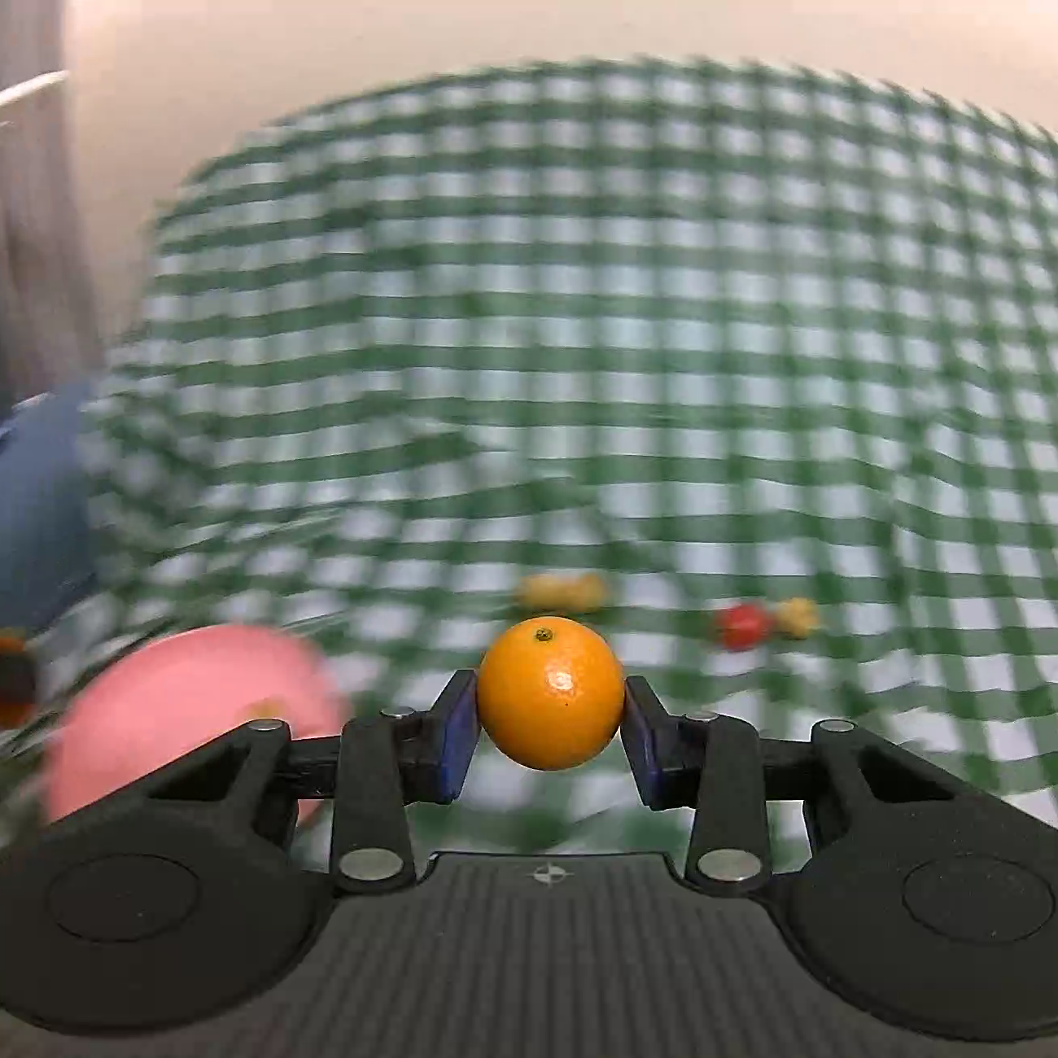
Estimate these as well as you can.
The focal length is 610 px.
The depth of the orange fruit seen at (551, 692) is 4.7 inches.
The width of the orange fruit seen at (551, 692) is 1.2 inches.
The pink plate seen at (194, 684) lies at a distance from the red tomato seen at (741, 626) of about 13.0 inches.
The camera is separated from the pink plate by 12.4 inches.
